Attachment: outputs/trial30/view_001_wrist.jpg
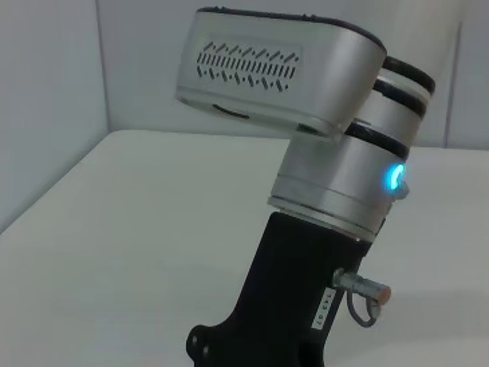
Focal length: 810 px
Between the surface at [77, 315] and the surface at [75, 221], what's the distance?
16.7 cm
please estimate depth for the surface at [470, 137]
93.9 cm
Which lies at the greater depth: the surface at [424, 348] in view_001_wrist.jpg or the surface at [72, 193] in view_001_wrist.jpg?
the surface at [72, 193] in view_001_wrist.jpg
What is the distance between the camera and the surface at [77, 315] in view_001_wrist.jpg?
63.7 cm
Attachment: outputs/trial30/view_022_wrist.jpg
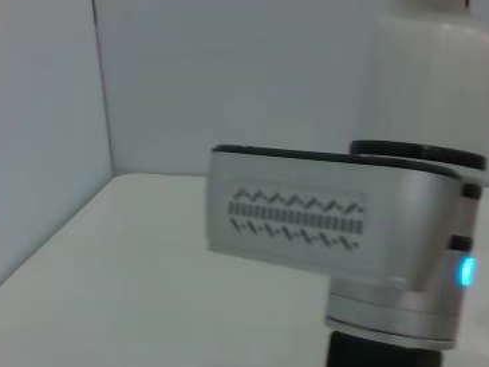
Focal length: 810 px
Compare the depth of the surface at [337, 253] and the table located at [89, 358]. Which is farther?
the table located at [89, 358]
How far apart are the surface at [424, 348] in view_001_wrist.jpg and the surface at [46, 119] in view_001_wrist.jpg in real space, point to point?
45.0 cm
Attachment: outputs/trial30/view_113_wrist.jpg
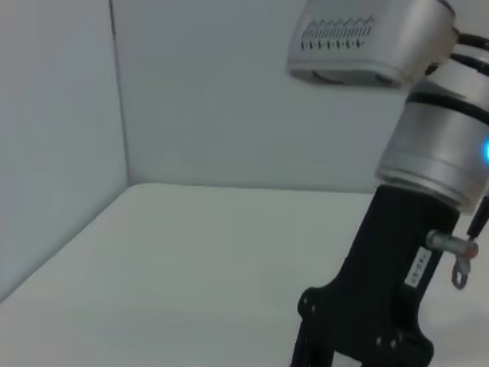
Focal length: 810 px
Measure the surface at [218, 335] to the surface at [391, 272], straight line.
25.3 cm
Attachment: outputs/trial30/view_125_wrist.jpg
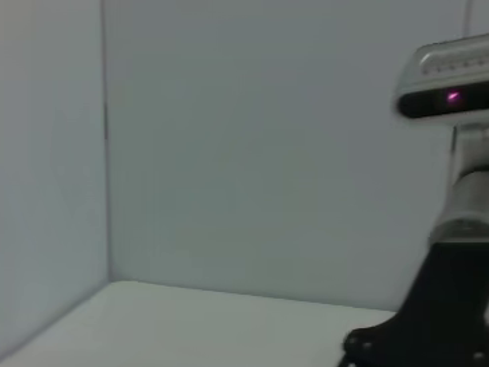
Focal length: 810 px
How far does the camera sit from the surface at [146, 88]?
94.1 cm
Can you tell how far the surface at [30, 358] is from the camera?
78.7 cm
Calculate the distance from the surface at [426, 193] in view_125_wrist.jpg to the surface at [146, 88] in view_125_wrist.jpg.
33.3 cm
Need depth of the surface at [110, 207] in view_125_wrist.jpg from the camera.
99.3 cm
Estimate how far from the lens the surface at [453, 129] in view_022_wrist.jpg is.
34.9 cm
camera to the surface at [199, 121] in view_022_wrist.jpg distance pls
95.4 cm
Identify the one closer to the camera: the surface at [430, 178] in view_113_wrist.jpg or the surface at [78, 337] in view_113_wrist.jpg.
the surface at [430, 178] in view_113_wrist.jpg
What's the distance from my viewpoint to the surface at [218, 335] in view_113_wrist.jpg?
66.5 cm
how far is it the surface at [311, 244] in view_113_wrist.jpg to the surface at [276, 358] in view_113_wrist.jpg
21.4 cm
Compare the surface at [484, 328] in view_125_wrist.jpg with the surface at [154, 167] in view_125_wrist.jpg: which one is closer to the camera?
the surface at [484, 328] in view_125_wrist.jpg
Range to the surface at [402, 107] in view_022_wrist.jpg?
35.1 cm
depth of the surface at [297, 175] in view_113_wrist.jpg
95.8 cm
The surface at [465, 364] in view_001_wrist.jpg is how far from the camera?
58.5 cm
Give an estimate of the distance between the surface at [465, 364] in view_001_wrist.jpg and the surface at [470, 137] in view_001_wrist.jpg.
40.8 cm
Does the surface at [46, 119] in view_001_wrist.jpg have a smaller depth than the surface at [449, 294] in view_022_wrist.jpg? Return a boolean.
false
